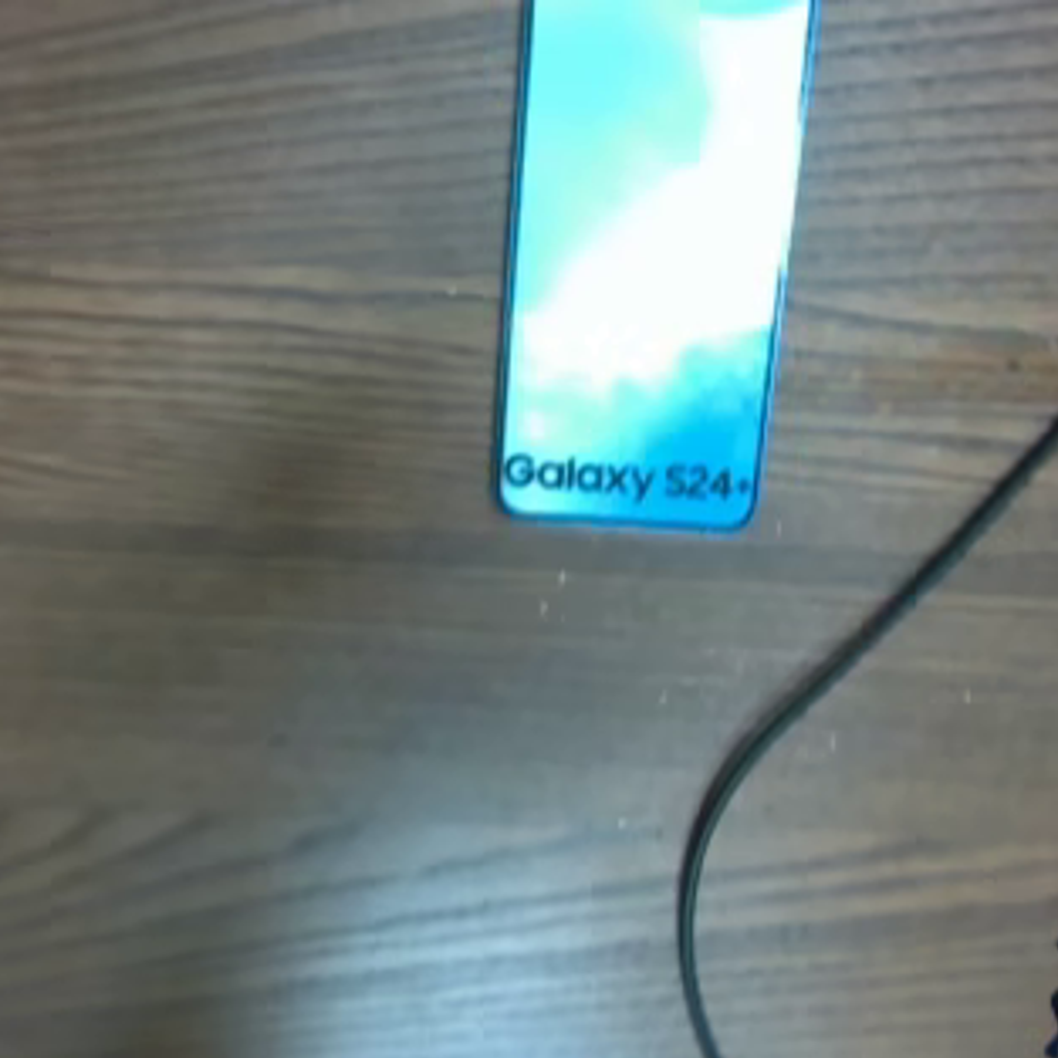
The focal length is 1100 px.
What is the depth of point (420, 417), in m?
0.317
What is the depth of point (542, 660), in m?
0.333
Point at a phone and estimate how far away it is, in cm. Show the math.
Pixel: (660, 79)
Opposite edges: (512, 247), (785, 268)
Size in pixels = √((785 − 512)² + (268 − 247)²) = 274 px
Physical size ≈ 7.4 cm
Distance = focal length × physical size / size in pixels = 1100 × 7.4 / 274 = 29.7 cm
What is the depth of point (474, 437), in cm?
31.8
